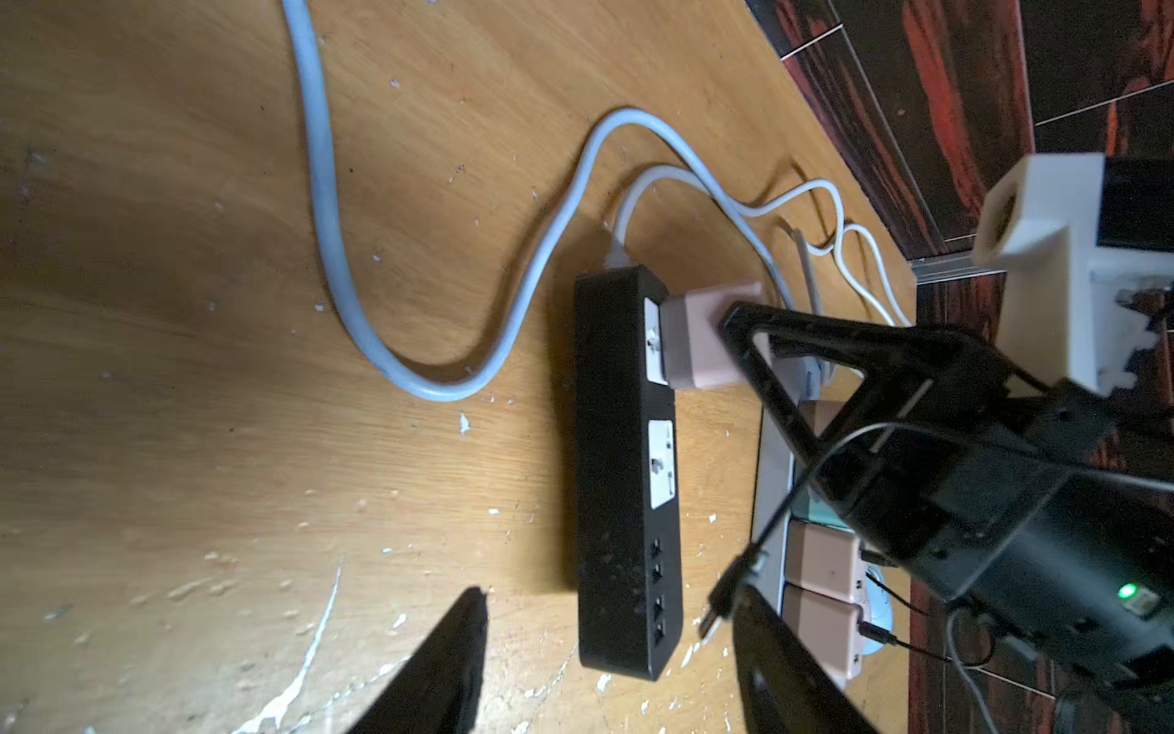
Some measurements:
Prompt: What depth does the camera see the long black plastic power strip at?
Options: 265 millimeters | 171 millimeters
Response: 171 millimeters

Prompt: How much jaw opening does the long black plastic power strip require?
Options: 30 millimeters | 47 millimeters | 19 millimeters | 73 millimeters
Response: 47 millimeters

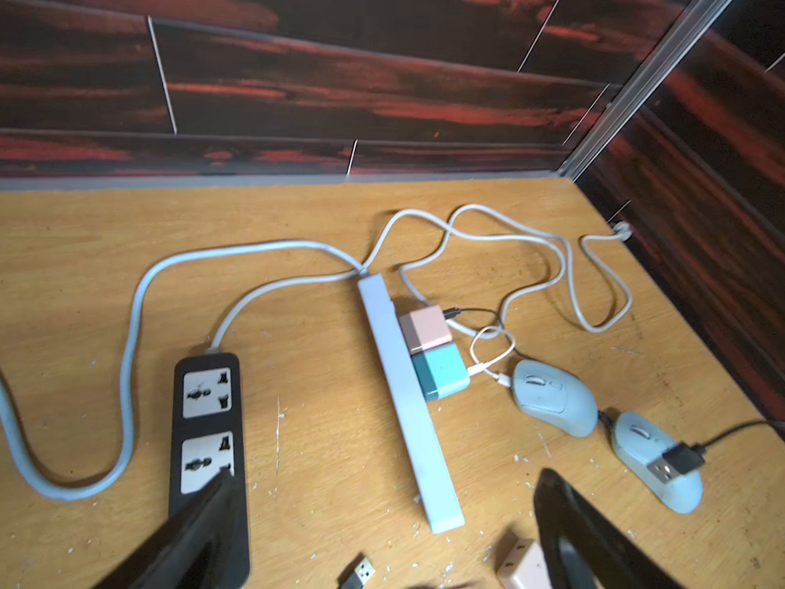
Prompt: What depth does the camera see the grey power strip at (411, 407) at?
Options: 160 millimeters | 288 millimeters
Response: 288 millimeters

Prompt: How much jaw opening does the pink charger at (427, 332) require?
Options: 44 millimeters | 67 millimeters | 101 millimeters | 154 millimeters
Response: 44 millimeters

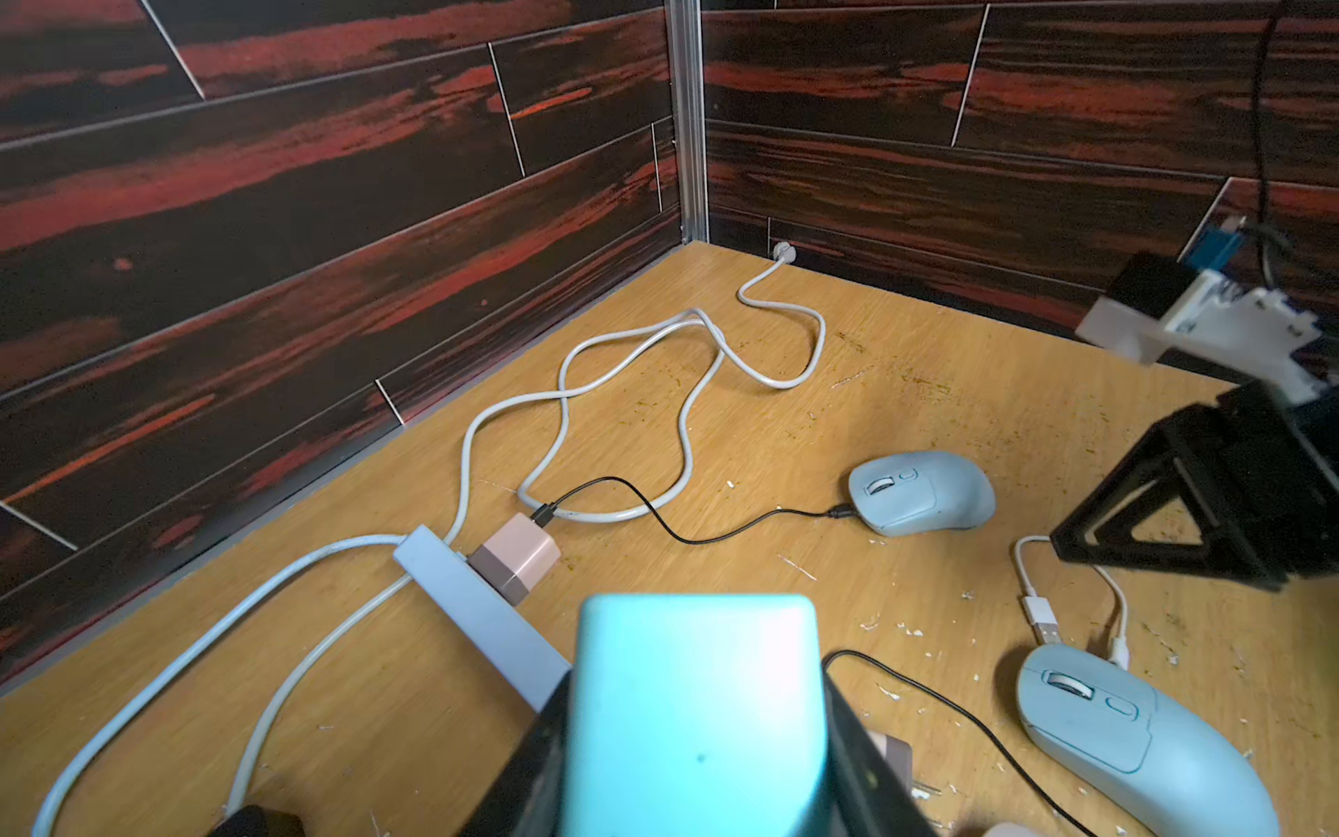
Prompt: What depth does the camera see the teal block at?
Options: 22 millimeters | 67 millimeters | 38 millimeters
Response: 67 millimeters

Prompt: How much jaw opening does the wireless mouse require?
Options: 25 millimeters | 55 millimeters | 37 millimeters
Response: 55 millimeters

